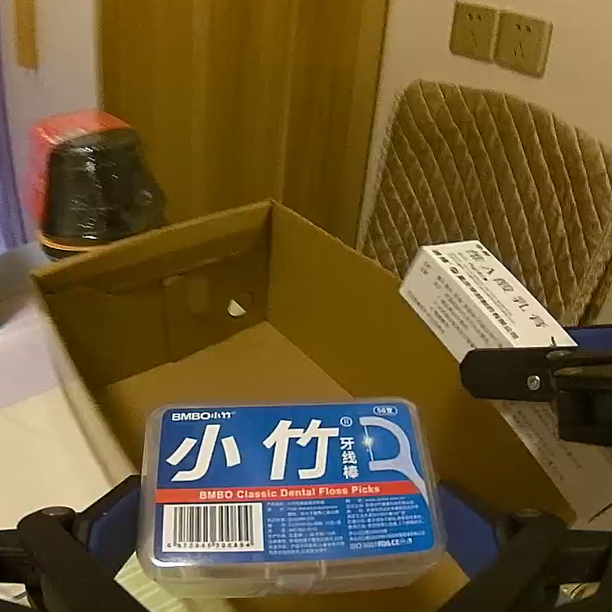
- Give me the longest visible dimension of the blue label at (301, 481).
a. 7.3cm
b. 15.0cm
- a
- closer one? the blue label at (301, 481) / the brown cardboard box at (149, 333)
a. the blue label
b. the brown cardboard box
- a
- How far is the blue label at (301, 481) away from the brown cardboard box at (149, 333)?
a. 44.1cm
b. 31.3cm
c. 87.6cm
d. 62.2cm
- b
